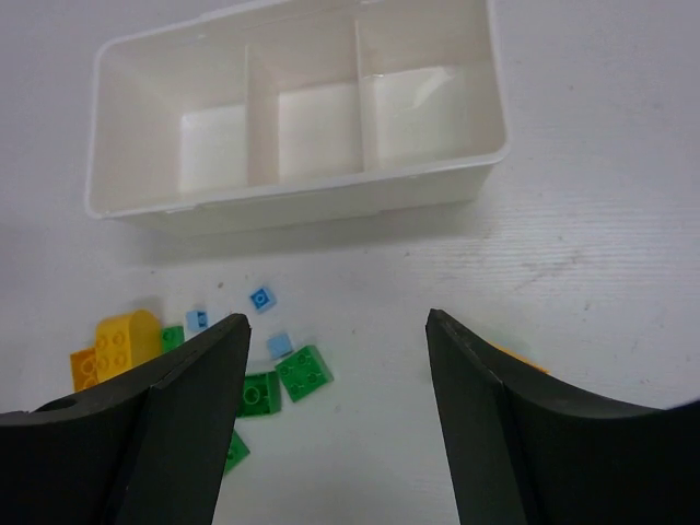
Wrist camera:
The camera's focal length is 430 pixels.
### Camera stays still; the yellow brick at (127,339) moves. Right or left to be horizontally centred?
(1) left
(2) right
2

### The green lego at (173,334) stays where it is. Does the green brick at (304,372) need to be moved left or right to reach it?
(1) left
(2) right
1

